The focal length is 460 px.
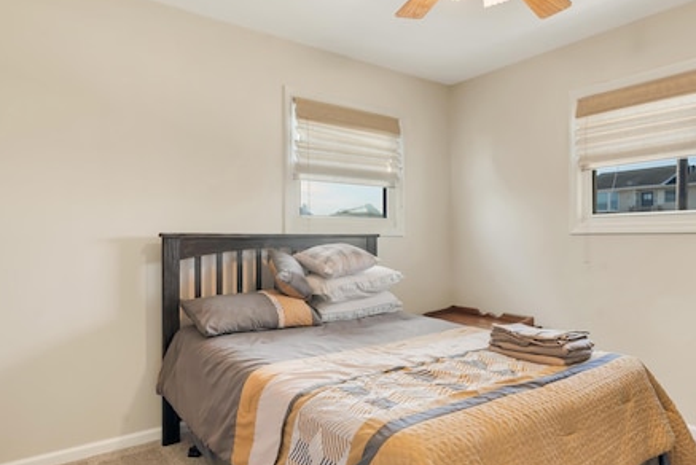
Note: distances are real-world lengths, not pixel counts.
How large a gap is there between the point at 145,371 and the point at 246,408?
4.11 ft

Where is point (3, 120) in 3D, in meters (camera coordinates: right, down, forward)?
(-1.67, -0.55, 2.43)

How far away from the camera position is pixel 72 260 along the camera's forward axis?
8.40 feet

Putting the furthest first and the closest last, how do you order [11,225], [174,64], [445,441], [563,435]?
1. [174,64]
2. [11,225]
3. [563,435]
4. [445,441]

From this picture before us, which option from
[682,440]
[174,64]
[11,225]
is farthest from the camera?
[174,64]

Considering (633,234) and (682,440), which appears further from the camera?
(633,234)

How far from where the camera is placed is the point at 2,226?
241 cm

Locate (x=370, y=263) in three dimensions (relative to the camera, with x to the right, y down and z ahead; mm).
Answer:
(156, 203, 2972)

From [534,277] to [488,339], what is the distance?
140 centimetres

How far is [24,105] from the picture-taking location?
247 cm

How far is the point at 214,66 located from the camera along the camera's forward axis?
301cm

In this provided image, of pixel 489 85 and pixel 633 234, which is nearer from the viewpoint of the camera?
pixel 633 234

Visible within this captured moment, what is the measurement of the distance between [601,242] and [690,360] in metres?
0.88

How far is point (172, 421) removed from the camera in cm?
273

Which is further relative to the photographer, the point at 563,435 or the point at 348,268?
the point at 348,268

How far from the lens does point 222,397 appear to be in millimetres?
1971

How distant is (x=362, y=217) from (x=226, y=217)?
1113 millimetres

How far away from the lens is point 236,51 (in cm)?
308

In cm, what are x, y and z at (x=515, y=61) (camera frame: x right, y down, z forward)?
(133, -135, 351)

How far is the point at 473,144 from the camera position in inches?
154

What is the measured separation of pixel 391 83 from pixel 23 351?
302cm

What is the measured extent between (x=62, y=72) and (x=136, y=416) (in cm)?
192

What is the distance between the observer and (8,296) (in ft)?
7.94
